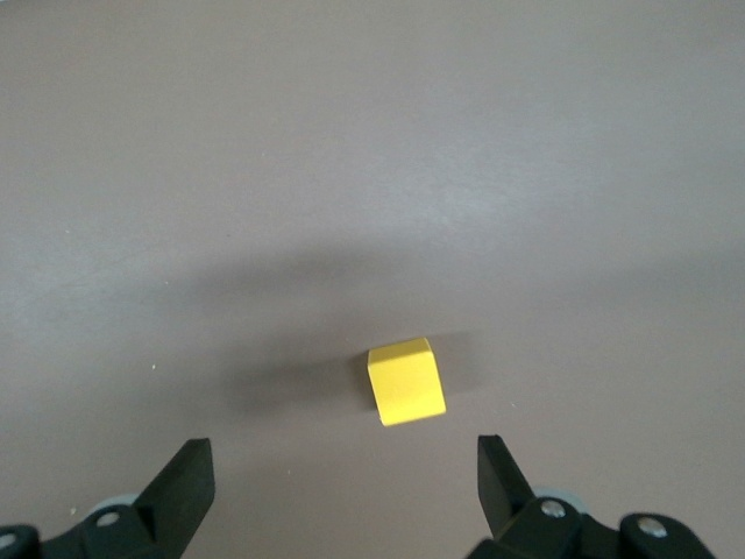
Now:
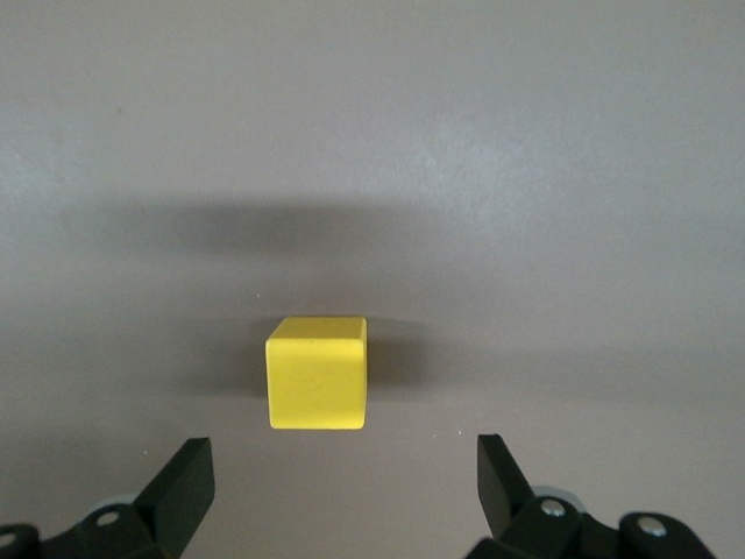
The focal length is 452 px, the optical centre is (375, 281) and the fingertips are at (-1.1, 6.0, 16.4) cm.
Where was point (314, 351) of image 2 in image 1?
[401, 366]
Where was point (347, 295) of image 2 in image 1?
[406, 323]
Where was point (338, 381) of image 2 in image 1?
[422, 383]
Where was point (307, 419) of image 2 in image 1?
[406, 414]
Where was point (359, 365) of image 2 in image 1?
[434, 368]
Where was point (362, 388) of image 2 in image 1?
[438, 385]
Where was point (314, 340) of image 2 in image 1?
[399, 359]
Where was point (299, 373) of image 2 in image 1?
[394, 383]
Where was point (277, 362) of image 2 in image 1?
[378, 379]
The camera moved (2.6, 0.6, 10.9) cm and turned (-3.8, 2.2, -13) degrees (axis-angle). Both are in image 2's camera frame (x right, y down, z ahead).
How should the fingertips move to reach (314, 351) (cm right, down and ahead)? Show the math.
In image 1: (401, 366)
Lens distortion: small
Without the rotation = (401, 366) rotated by (3.8, -2.2, 13) degrees = (367, 337)
Shift in x = 367 - 314 = 53 px
Pixels from centre = 367 - 375 = -8 px
Depth = (focal length * move right - pixels from centre * move ahead) / shift = (452 * 2.6 - (-8) * 10.9) / 53 = (1175.2 - (-87.2)) / 53 = 1262.4 / 53 = 23.8 cm
Right of the camera = (x - centre x) * depth / focal length = (314 - 375) * 23.8 / 452 = -3.2 cm
Down from the camera = (y - centre y) * depth / focal length = (351 - 281) * 23.8 / 452 = 3.7 cm
From the fingertips = (right, down, depth) - fingertips = (-3.2, 3.7, 23.8) - (-1.1, 6.0, 16.4) = (-2.1, -2.3, 7.4) cm
Is that point where the fingertips would close? no
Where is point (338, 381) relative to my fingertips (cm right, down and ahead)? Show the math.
In image 1: (422, 383)
Lens distortion: small
Without the rotation = (422, 383) rotated by (3.8, -2.2, 13) degrees = (384, 358)
Shift in x = 384 - 338 = 46 px
Pixels from centre = 384 - 375 = 9 px
Depth = (focal length * move right - pixels from centre * move ahead) / shift = (452 * 2.6 - 9 * 10.9) / 46 = (1175.2 - 98.1) / 46 = 1077.1 / 46 = 23.4 cm
Right of the camera = (x - centre x) * depth / focal length = (338 - 375) * 23.4 / 452 = -1.9 cm
Down from the camera = (y - centre y) * depth / focal length = (381 - 281) * 23.4 / 452 = 5.2 cm
From the fingertips = (right, down, depth) - fingertips = (-1.9, 5.2, 23.4) - (-1.1, 6.0, 16.4) = (-0.8, -0.8, 7.0) cm
Is that point where the fingertips would close? no
